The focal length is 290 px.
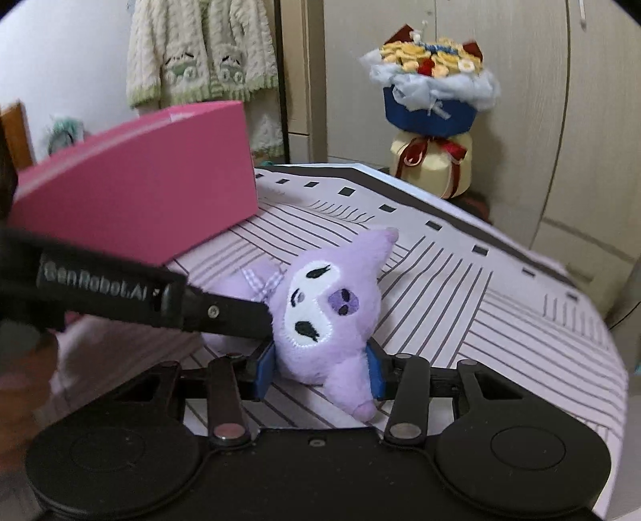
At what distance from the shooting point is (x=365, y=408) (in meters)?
0.124

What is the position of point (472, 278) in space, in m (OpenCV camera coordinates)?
(0.124, 0.000, 0.217)

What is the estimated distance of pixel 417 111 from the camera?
0.476m

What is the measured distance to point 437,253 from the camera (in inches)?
9.66

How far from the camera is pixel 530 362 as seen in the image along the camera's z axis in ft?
0.490

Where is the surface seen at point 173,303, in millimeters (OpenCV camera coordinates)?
(-46, 8, 87)

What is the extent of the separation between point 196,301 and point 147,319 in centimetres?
2.9

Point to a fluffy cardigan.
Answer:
(200, 48)

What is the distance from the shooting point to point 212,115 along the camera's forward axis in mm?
203

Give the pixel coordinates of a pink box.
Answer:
(136, 204)

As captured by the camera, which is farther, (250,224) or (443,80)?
(443,80)

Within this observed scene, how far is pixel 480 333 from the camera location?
0.556ft

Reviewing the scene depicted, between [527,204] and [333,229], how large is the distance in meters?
0.672

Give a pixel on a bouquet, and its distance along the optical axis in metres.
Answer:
[433, 92], 0.426 metres

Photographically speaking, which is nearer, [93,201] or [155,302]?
[155,302]

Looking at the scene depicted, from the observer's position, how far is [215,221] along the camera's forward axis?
254 mm

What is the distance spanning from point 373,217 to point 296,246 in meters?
0.092

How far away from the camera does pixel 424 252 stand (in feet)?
0.802

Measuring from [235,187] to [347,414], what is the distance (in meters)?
0.209

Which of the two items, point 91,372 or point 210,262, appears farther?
point 210,262

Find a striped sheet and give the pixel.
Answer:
[461,289]
